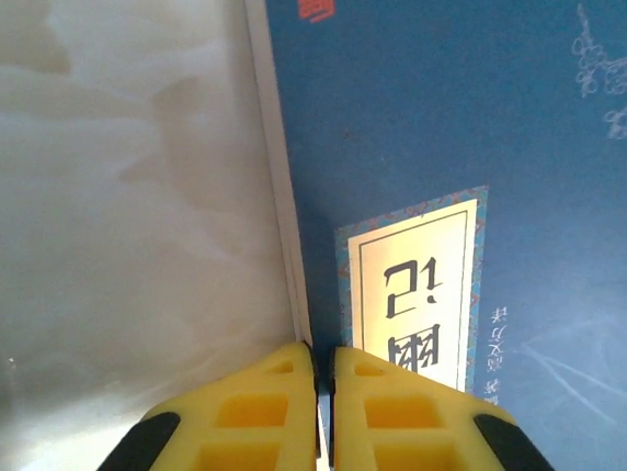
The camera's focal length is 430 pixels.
For a straight-on approach to the book @ [474, 110], shift the end effector 3cm right and 5cm up.
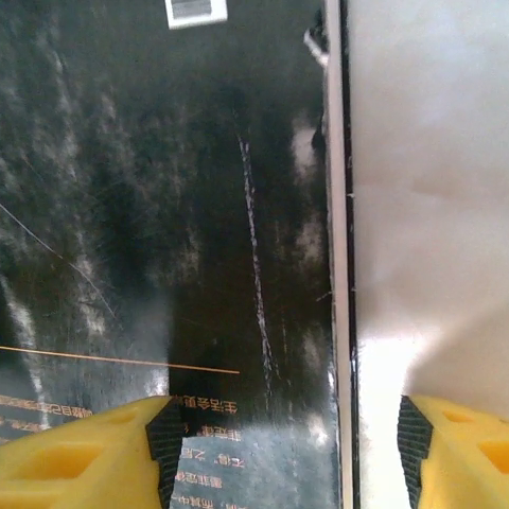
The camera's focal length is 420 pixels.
For a straight-on approach to the book @ [139, 212], shift the end effector 3cm left and 4cm up.
